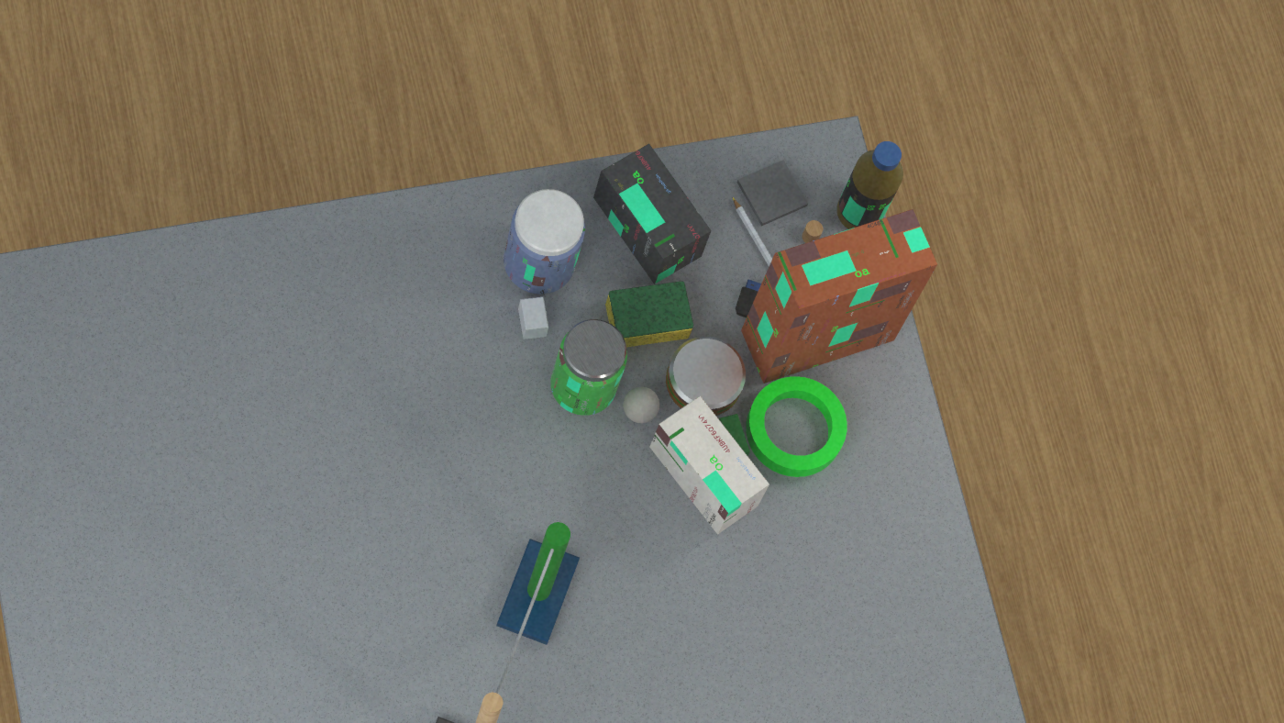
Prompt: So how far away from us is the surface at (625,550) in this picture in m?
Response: 3.37m.

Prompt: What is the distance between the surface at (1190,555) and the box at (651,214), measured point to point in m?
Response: 1.15m.

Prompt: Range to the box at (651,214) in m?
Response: 3.44m.

